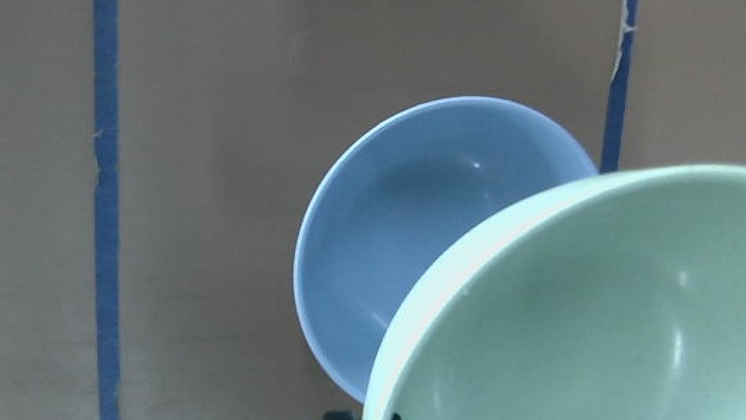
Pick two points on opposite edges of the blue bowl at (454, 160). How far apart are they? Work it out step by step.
True size ~ 12.3 cm
Opposite edges: (302, 325), (527, 107)
Size in pixels = sqrt((527 - 302)**2 + (325 - 107)**2) = 313 px
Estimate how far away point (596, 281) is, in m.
0.175
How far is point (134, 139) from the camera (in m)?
0.285
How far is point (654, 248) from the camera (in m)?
0.166
